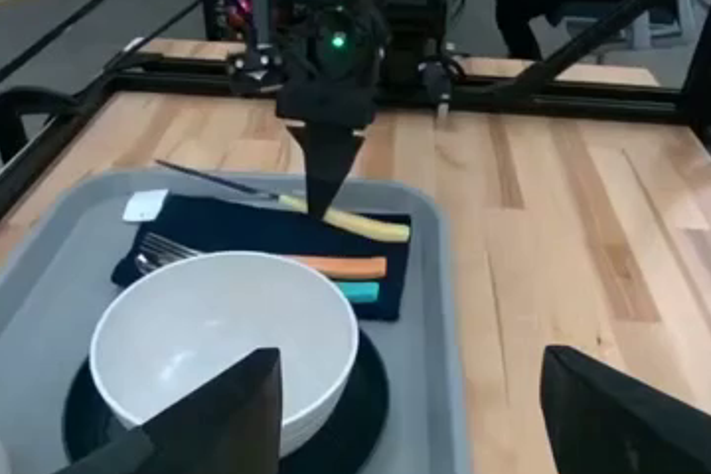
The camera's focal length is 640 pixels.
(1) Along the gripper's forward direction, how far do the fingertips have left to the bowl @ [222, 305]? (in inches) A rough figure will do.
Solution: It's 12 in.
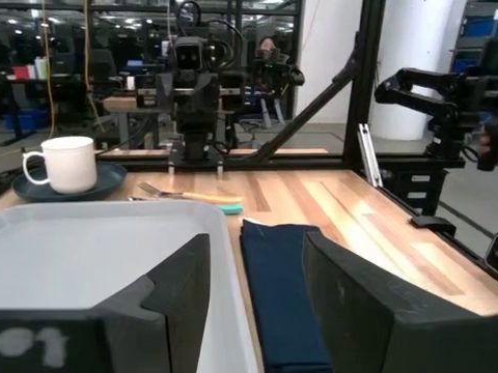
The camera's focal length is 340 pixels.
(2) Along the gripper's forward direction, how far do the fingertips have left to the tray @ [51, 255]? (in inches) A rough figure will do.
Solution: It's 11 in.
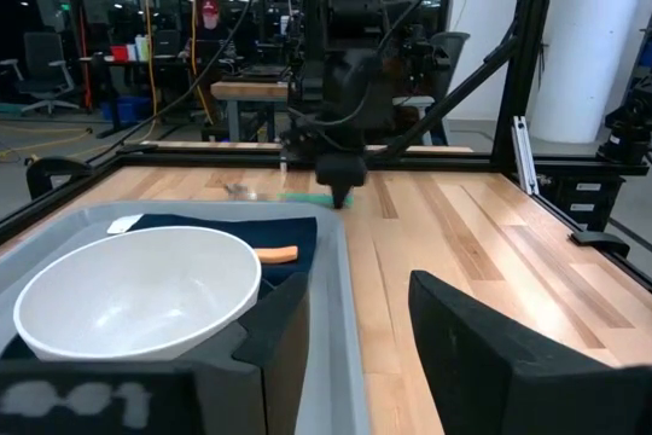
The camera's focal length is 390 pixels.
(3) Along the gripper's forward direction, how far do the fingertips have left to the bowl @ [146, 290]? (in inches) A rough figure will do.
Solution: It's 7 in.
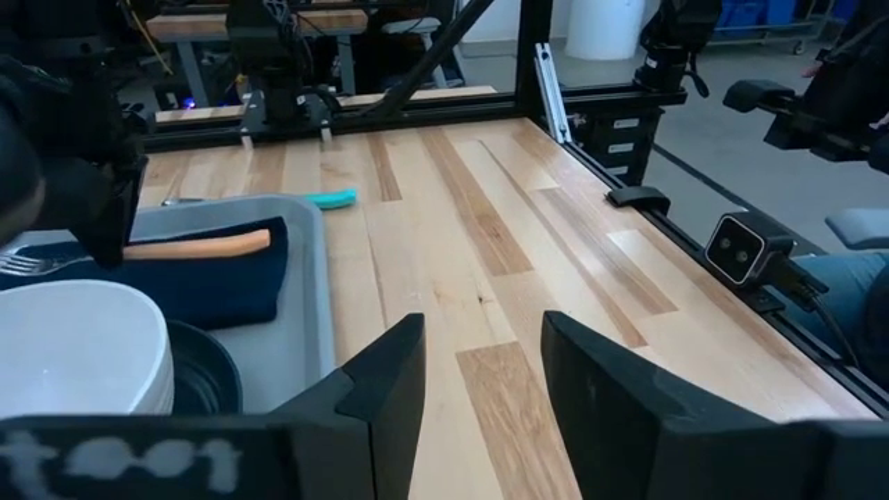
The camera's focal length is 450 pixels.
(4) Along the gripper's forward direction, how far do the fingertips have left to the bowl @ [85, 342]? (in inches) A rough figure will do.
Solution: It's 5 in.
